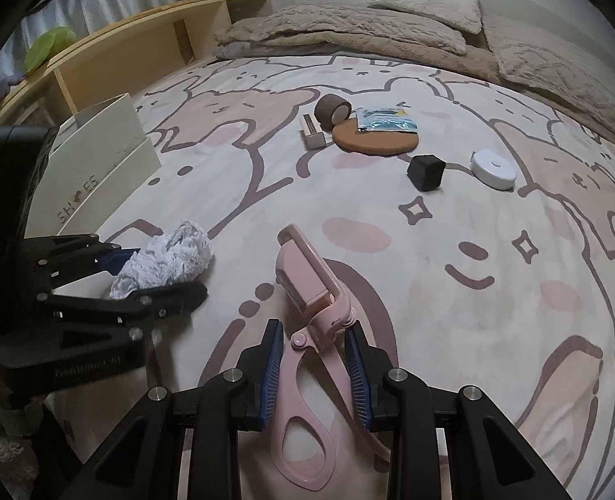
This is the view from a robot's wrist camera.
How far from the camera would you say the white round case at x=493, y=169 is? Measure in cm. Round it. 19 cm
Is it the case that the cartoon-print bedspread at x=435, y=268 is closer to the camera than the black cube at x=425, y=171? yes
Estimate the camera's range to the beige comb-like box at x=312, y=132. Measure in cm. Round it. 25 cm
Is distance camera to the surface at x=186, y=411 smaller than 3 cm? no
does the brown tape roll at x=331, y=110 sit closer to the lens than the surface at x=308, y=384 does no
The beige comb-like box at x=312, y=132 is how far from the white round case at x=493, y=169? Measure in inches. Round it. 7 in
